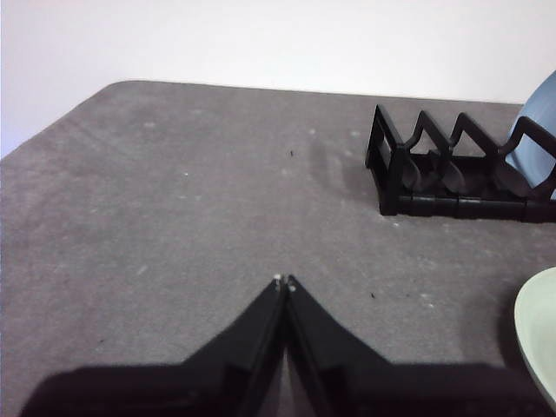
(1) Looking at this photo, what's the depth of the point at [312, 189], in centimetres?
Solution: Somewhere near 44.8 centimetres.
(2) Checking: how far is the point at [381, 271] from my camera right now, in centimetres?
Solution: About 34.0 centimetres.
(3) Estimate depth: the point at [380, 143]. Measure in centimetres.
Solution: 46.6 centimetres.
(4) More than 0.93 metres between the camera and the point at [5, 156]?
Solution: nope
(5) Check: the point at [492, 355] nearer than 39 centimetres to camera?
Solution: yep
